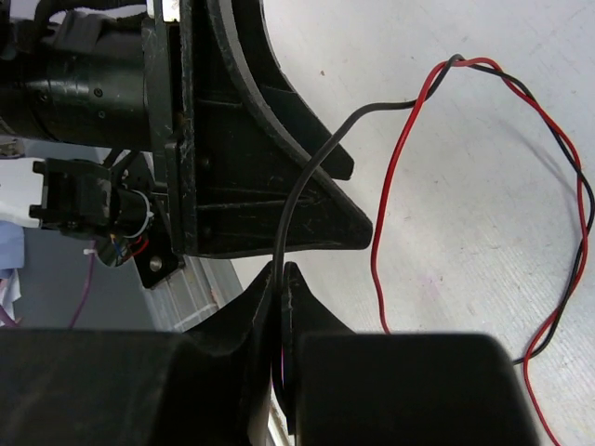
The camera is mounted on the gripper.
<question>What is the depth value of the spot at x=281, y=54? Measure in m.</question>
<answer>0.455 m</answer>
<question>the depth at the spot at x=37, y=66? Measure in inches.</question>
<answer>6.1 in</answer>
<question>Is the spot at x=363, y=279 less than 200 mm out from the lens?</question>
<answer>no</answer>
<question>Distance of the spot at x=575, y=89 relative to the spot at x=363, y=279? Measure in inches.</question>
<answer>10.1 in</answer>
